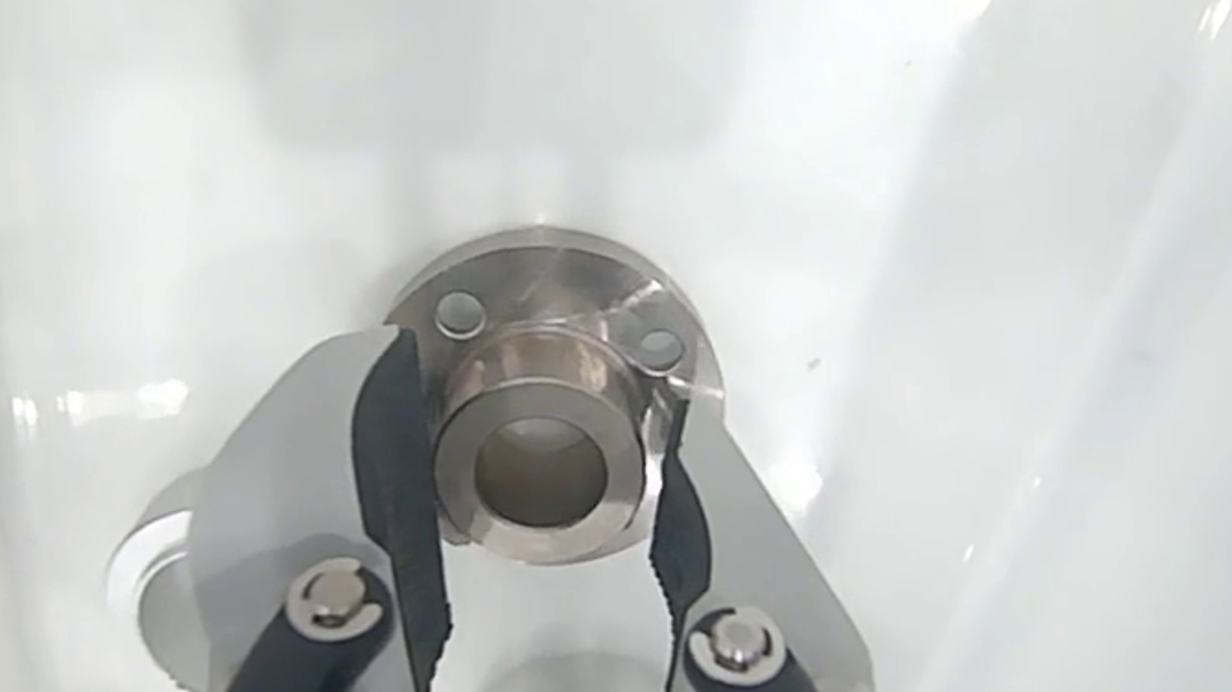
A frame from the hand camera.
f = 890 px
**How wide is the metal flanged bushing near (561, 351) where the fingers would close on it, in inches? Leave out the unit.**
1.7

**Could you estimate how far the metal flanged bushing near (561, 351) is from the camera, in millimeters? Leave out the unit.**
125

